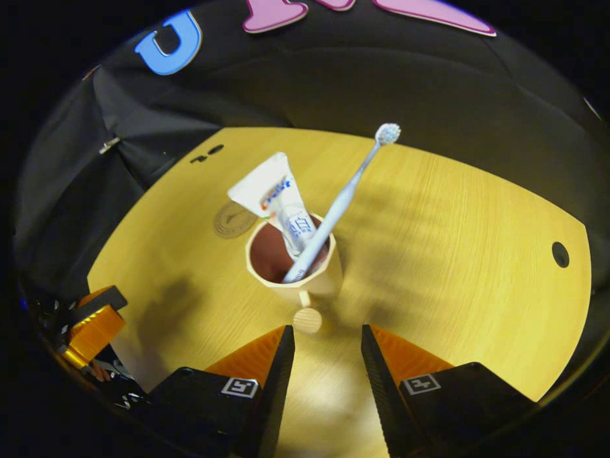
- When you look at this photo, can you tell me which of the two, point (353, 108) or point (203, 331), is positioned farther away from the camera that took it?
- Point (353, 108).
- Which is the more distant of point (293, 296) and point (229, 334)?
- Point (229, 334).
- Distance of point (445, 175) from the lens?
- ~30 cm.
- Tell me the distance from the viewpoint to point (343, 84).
- ~27 cm.
